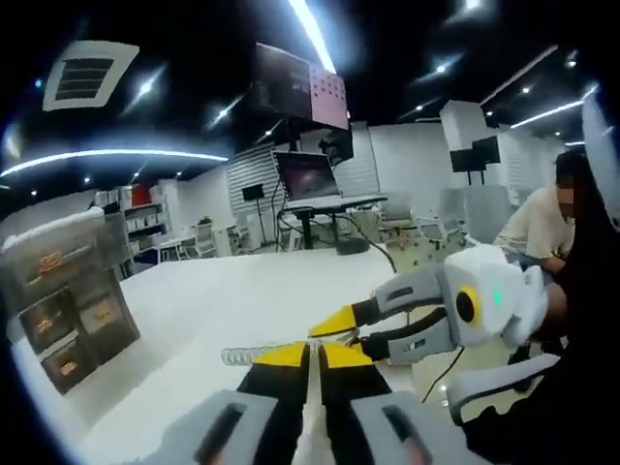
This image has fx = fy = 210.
Between point column 344, row 190 and point column 333, row 361, the object deeper in the scene is point column 344, row 190.
Point column 142, row 226 sits 12.4 feet from the camera.
As the crow flies, point column 180, row 122 to point column 333, row 361 is 13.3 feet.
The Euclidean distance from point column 142, row 226 to point column 414, row 125 measures 23.1 feet.
Looking through the camera, point column 418, row 242 is about 10.2 feet away.
Measured from the camera, the closer of point column 414, row 125 and point column 180, row 122 is point column 180, row 122.
Point column 344, row 190 and point column 438, row 133 sit about 9.1 feet from each other.
Measured from the camera, point column 438, row 133 is 11.8 feet away.
